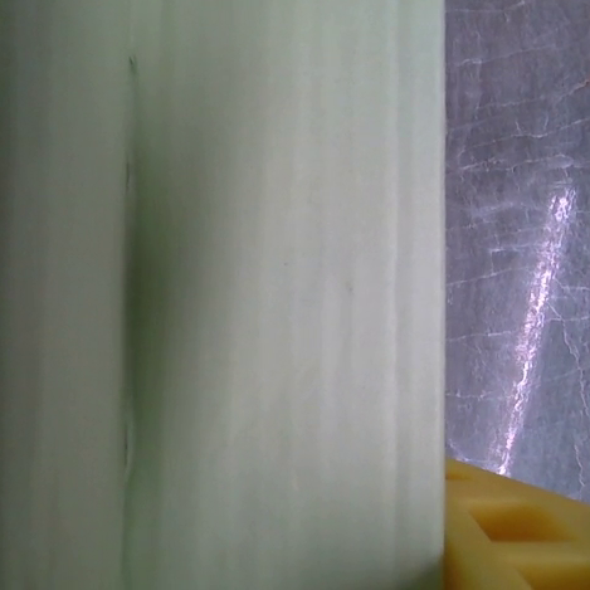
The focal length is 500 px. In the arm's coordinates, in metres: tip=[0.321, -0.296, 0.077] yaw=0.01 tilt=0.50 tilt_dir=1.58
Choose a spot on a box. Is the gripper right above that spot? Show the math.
Box: pixel (217, 288)
Spot straight below the gripper: (279, 472)
Error right in the picture ~ -0.006 m
Error up in the picture ~ 0.032 m
Picture right, in the arm's axes = (cos(yaw), sin(yaw)) = (cos(0.01), sin(0.01)) = (1.000, 0.010)
Picture up, in the arm's axes = (-sin(yaw), cos(yaw)) = (-0.010, 1.000)
Move = error right * picture right + error up * picture up = -0.006 * (1.000, 0.010) + 0.032 * (-0.010, 1.000) = (-0.006, 0.032) m
New position = tip + move = (0.321, -0.296) + (-0.006, 0.032) = (0.315, -0.264) m
Length of the move = sqrt((-0.006)**2 + 0.032**2) = 0.033 m
Lined up (within 0.02 m)? 0.033 >= 0.02, so no
